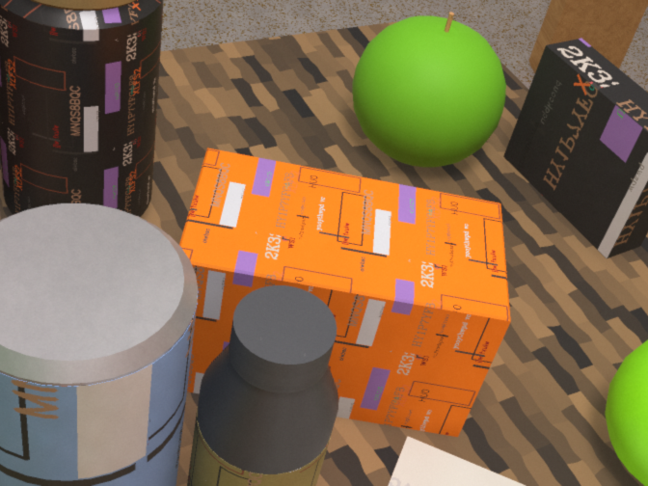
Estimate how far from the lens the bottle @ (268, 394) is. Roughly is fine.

Approx. 27 cm.

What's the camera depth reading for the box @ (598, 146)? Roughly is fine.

Approx. 47 cm.

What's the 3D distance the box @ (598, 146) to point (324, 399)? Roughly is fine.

Approx. 25 cm.

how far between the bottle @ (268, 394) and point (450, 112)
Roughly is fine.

Approx. 24 cm.

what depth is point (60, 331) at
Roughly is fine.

Approx. 24 cm.

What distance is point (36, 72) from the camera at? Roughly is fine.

Approx. 37 cm.

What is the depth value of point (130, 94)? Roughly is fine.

Approx. 39 cm.

